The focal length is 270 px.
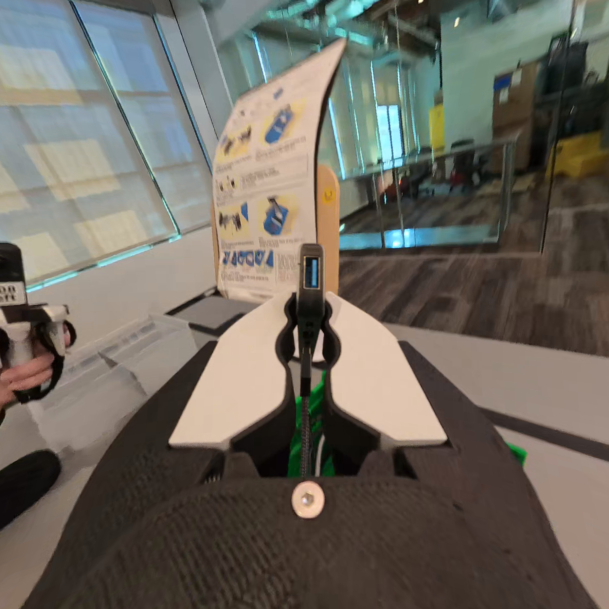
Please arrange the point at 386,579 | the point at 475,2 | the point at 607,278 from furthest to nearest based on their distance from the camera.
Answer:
the point at 475,2
the point at 607,278
the point at 386,579

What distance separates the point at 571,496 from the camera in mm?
254

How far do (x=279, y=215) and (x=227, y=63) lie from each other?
375.1cm

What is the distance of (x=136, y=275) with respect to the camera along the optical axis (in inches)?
112.21

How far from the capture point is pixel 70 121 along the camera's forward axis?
8.008ft

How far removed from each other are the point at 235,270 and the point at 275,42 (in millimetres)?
5029

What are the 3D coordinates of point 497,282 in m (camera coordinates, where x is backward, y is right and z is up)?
(-1.972, 1.420, 0.165)

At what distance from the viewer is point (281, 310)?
0.11 metres

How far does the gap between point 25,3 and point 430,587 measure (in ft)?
12.68

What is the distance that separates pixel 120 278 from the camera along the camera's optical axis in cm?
275.3

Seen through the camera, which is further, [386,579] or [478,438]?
[478,438]

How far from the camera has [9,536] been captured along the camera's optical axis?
37.8cm

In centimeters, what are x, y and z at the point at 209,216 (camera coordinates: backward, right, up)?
(-346.1, -117.8, 109.5)

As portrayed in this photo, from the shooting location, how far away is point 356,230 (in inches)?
179.16

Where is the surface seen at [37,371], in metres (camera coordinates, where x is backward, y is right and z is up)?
(-0.342, -0.325, -0.082)

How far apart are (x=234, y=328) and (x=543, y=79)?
634.8 centimetres

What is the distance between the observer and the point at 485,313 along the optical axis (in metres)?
1.68

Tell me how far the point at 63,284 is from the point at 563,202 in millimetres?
5272

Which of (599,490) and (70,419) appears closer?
(599,490)

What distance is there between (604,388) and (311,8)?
478.0 cm

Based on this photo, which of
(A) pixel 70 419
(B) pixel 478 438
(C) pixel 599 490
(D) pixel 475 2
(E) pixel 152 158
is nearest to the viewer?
(B) pixel 478 438

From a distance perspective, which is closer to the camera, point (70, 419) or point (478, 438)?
point (478, 438)

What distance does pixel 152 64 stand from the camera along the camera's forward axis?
2886mm
